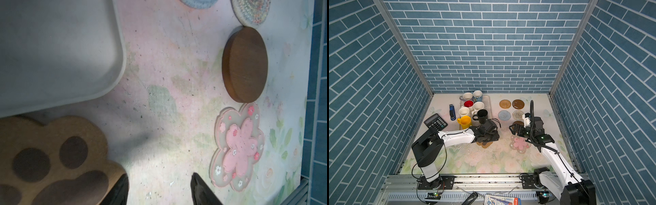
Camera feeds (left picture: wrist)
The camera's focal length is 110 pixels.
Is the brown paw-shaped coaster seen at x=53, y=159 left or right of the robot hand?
left
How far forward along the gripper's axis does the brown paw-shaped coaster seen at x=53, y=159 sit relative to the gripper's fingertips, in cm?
about 0.7 centimetres
